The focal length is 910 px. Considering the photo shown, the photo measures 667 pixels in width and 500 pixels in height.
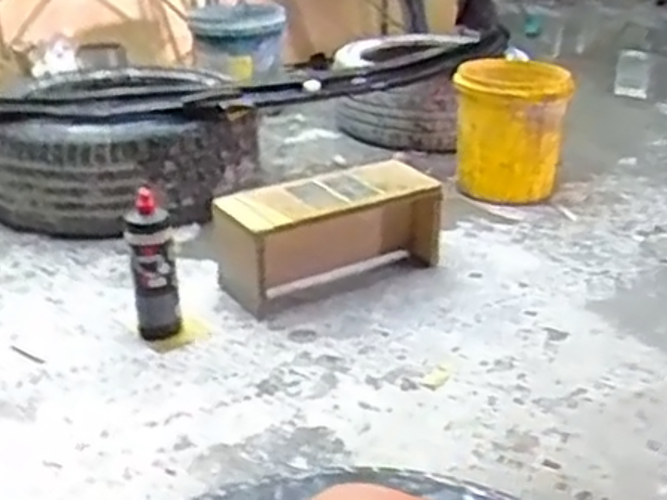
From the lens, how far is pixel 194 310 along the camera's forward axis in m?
1.78

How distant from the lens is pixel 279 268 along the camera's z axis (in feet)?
5.80

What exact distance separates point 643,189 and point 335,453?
1386 millimetres

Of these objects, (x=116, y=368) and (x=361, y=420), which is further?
(x=116, y=368)

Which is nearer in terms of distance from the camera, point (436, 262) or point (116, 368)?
point (116, 368)

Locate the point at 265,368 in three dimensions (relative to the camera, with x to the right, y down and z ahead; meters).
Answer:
(-0.118, 0.207, 1.595)

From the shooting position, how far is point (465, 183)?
2.37 m

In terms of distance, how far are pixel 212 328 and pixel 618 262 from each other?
0.90 metres

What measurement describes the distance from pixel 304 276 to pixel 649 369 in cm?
68.0

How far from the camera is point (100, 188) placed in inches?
80.88

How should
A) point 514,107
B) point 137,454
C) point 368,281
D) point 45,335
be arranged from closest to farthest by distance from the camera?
1. point 137,454
2. point 45,335
3. point 368,281
4. point 514,107

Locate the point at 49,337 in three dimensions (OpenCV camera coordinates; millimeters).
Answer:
(-523, 161, 1701)

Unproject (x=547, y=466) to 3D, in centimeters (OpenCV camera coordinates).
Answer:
(31.8, 32.3, 133.8)

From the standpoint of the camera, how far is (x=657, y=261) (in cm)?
195.4

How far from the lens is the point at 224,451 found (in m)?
1.38

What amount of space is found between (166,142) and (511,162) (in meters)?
0.88

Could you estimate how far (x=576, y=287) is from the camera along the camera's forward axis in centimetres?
185.3

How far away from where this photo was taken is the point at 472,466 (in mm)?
1350

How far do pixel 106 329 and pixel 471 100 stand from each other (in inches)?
40.67

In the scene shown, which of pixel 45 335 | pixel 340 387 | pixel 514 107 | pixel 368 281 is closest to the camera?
pixel 340 387

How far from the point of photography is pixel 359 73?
97.08 inches

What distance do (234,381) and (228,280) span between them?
1.046 ft
